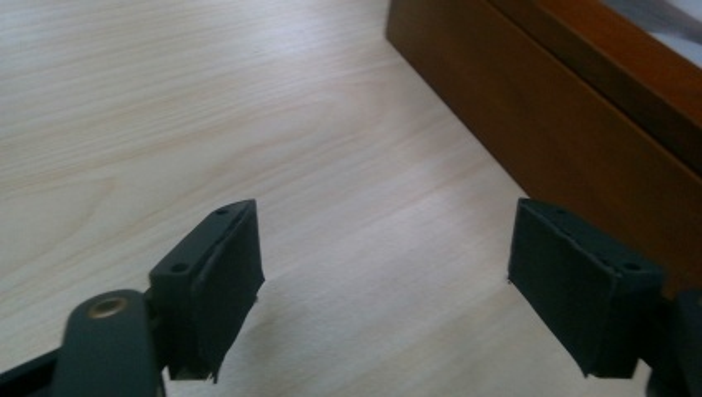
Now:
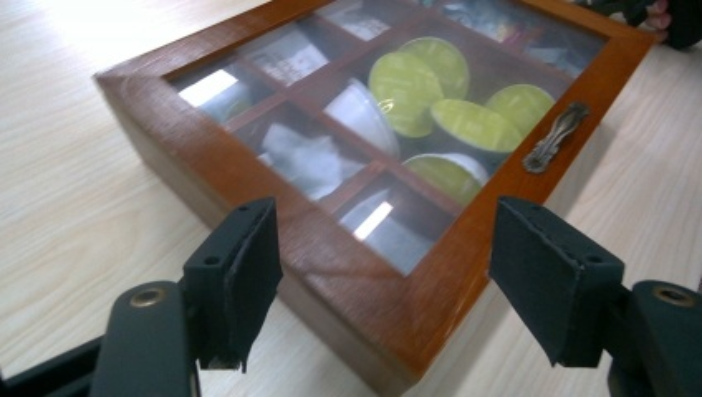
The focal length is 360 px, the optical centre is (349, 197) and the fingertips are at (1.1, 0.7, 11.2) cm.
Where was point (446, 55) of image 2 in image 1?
out of view
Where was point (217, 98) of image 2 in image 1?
out of view
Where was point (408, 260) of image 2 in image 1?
out of view
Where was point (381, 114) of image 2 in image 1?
out of view
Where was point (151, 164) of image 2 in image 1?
[398, 41]
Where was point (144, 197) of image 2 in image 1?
[389, 73]
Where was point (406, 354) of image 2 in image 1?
out of view
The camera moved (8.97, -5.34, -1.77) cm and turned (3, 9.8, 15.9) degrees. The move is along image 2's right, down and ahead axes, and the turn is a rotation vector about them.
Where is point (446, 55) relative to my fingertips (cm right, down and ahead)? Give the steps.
Same point in image 1: out of view, so can't triangulate
Estimated depth ≈ 22.4 cm
Right of the camera = (x - centre x) · depth / focal length = (446 - 349) · 22.4 / 360 = 6.0 cm
Down from the camera = (y - centre y) · depth / focal length = (55 - 197) · 22.4 / 360 = -8.8 cm
Offset = (right, down, depth) - fingertips = (6.0, -8.8, 22.4) - (1.1, 0.7, 11.2) = (4.9, -9.5, 11.2) cm
Is that point where the fingertips would close? no
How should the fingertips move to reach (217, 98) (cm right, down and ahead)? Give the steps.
Same point in image 1: out of view, so can't triangulate
Estimated depth ≈ 17.8 cm
Right of the camera = (x - centre x) · depth / focal length = (217 - 349) · 17.8 / 360 = -6.5 cm
Down from the camera = (y - centre y) · depth / focal length = (98 - 197) · 17.8 / 360 = -4.9 cm
Offset = (right, down, depth) - fingertips = (-6.5, -4.9, 17.8) - (1.1, 0.7, 11.2) = (-7.6, -5.6, 6.6) cm
Is that point where the fingertips would close? no
